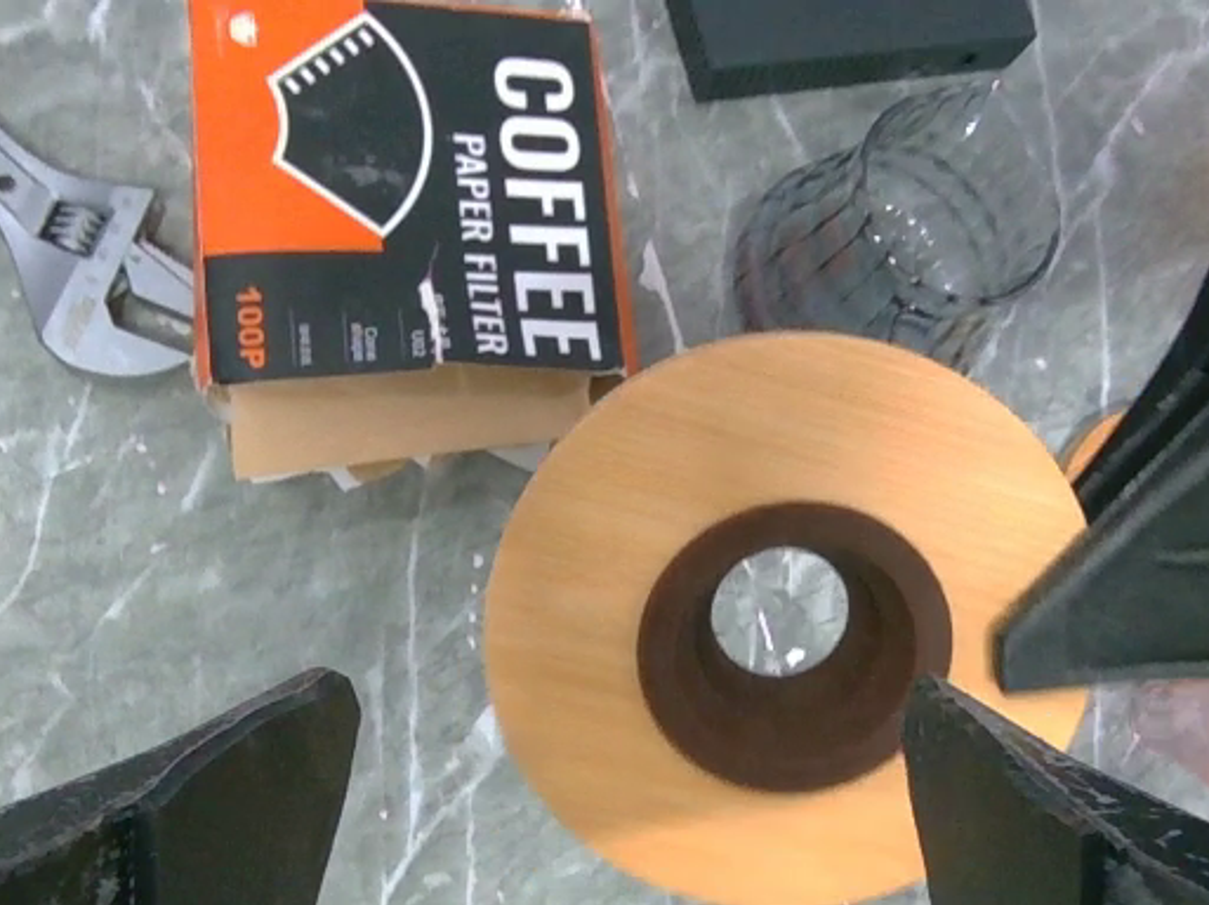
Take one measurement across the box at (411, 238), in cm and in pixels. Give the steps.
Real size ≈ 13.5 cm
Endpoints: (196, 243), (618, 235)
Size in the image = √((618 - 196)² + (243 - 235)²) = 422 px
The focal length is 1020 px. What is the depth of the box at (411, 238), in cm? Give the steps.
Depth = focal length × real size / size in the image = 1020 × 13.5 / 422 = 32.6 cm
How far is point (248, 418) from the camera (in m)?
0.32
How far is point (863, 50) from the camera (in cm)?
42.0
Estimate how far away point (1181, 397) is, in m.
0.20
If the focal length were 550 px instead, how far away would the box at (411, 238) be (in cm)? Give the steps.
Depth = focal length × real size / size in the image = 550 × 13.5 / 422 = 17.6 cm
